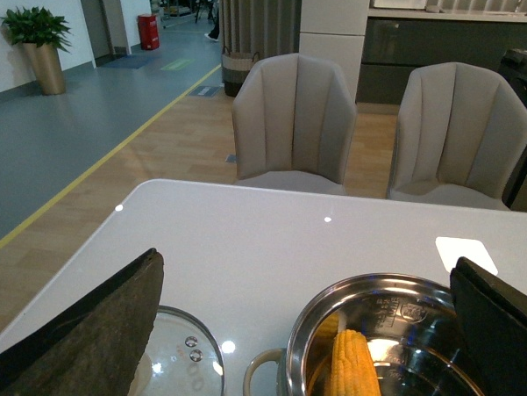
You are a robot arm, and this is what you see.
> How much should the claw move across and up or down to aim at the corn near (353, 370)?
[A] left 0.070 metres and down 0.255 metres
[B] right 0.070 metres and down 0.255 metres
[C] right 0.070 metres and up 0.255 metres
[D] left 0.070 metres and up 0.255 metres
B
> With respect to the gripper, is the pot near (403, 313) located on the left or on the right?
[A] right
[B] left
A
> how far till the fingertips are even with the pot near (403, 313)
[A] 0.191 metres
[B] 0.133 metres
A
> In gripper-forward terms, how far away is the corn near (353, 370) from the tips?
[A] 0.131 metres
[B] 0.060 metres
A
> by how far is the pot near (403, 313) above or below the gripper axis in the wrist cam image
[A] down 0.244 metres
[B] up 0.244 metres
A
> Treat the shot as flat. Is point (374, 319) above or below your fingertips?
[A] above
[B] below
B
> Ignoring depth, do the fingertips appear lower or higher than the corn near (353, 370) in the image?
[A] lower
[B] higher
B
